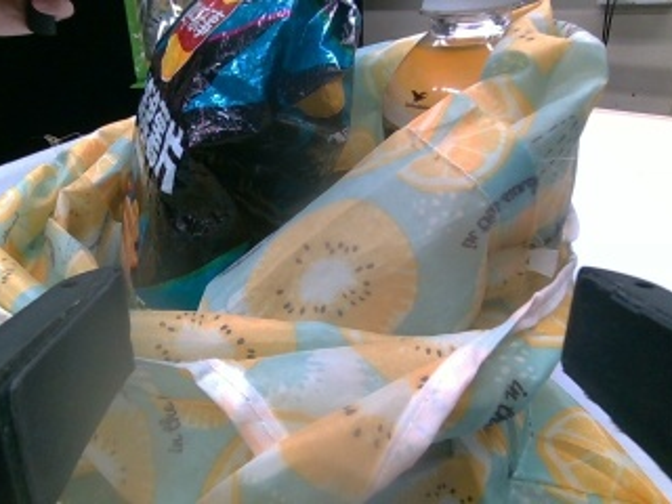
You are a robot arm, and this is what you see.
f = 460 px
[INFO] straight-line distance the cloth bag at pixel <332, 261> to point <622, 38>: 58.3 in
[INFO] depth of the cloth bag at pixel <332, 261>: 4.9 in
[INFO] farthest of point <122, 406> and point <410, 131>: Point <410, 131>
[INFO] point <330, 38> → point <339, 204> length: 2.3 in
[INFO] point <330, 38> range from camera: 5.8 in
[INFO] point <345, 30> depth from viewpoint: 5.9 in
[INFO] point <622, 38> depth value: 49.6 in
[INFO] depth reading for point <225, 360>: 4.2 in
